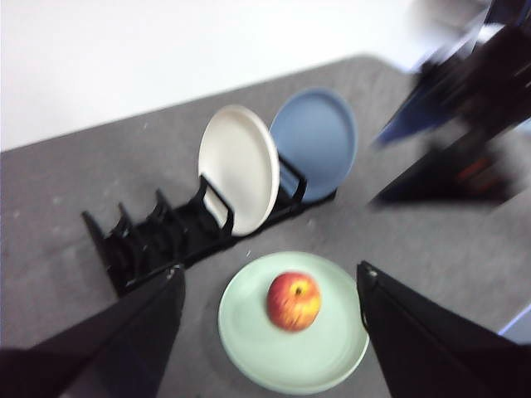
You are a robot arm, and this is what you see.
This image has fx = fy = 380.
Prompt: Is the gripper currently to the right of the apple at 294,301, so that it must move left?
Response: No

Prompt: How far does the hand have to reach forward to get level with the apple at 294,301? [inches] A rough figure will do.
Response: Approximately 11 in

